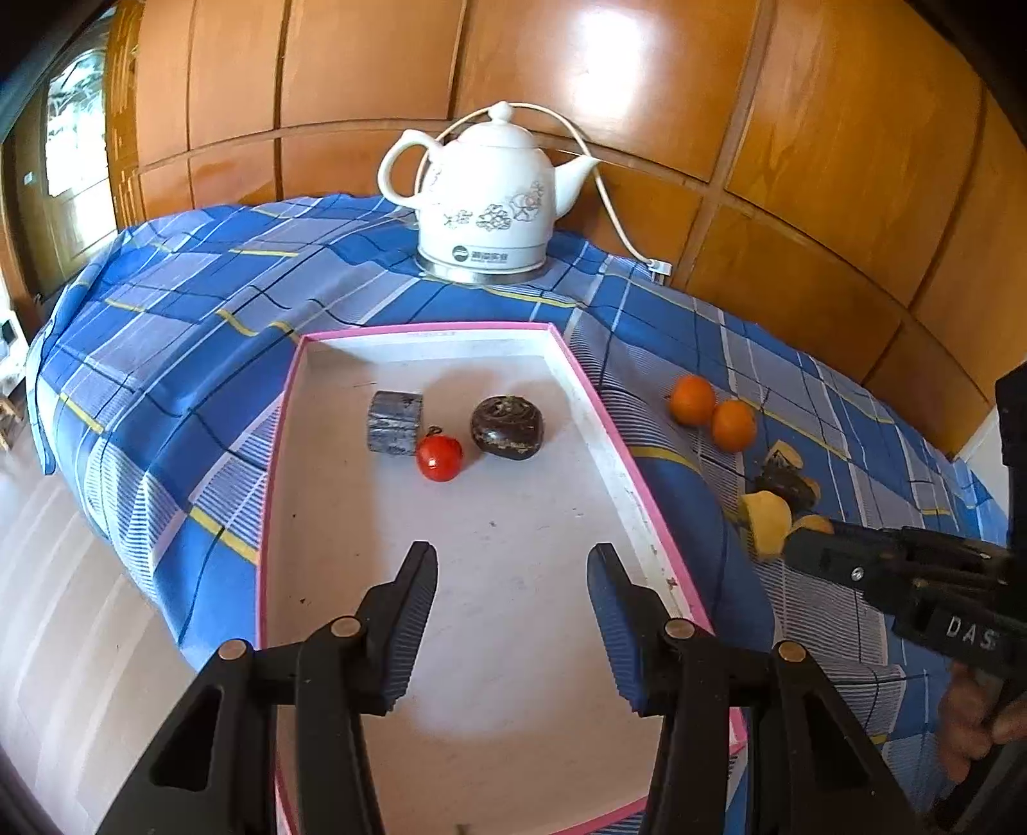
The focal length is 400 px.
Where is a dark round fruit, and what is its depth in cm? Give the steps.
Pixel: (504, 424)
Edges: (471, 417), (543, 434)
Apparent size = √((543 − 471)² + (434 − 417)²) = 74 px
True size ≈ 4.2 cm
Distance from the camera = focal length × true size ÷ apparent size = 400 × 4.2 ÷ 74 = 22.7 cm
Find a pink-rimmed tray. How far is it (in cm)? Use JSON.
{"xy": [511, 731], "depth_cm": 13.6}
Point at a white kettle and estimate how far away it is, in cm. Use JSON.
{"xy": [493, 195], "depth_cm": 32.0}
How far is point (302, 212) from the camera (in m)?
0.524
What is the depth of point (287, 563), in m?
0.165
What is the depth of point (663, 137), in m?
0.365
